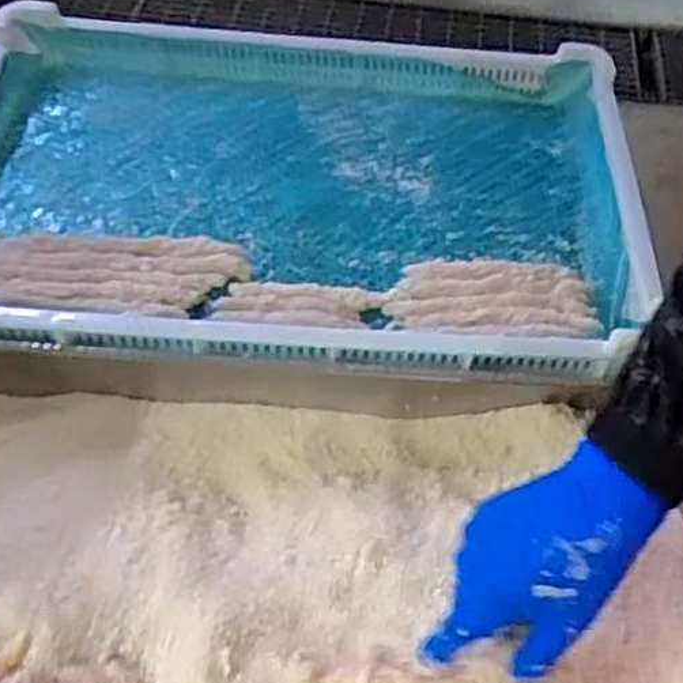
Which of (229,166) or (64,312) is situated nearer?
(64,312)

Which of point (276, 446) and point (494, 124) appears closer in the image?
point (276, 446)

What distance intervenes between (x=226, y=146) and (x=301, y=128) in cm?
7.4

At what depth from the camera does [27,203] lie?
0.727 metres

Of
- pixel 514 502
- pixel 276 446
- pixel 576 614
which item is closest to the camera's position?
pixel 576 614

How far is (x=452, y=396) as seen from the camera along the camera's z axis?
0.610 metres

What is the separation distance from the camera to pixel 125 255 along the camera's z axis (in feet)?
2.186

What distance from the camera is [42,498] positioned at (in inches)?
22.71

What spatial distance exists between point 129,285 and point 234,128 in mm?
227

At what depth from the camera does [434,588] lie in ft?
1.711

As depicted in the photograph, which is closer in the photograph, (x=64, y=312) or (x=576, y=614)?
(x=576, y=614)

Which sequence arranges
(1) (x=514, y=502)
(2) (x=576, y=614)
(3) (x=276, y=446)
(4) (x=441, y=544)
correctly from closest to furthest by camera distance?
(2) (x=576, y=614)
(1) (x=514, y=502)
(4) (x=441, y=544)
(3) (x=276, y=446)

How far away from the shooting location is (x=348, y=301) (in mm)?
640

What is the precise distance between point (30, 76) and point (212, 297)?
1.095ft

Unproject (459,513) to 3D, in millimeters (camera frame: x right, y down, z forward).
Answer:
(84, 123, 571)

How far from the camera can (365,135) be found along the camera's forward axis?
2.634ft

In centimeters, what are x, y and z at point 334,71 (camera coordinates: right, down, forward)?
(-0.7, -26.8, 83.8)

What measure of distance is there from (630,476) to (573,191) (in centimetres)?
41.4

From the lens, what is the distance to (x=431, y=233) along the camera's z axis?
70.7 cm

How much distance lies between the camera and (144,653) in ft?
1.674

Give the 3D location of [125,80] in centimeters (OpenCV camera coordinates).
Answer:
(-21.3, -25.8, 84.3)

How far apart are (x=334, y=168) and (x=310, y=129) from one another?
0.201 ft

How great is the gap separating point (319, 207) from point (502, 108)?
9.73 inches
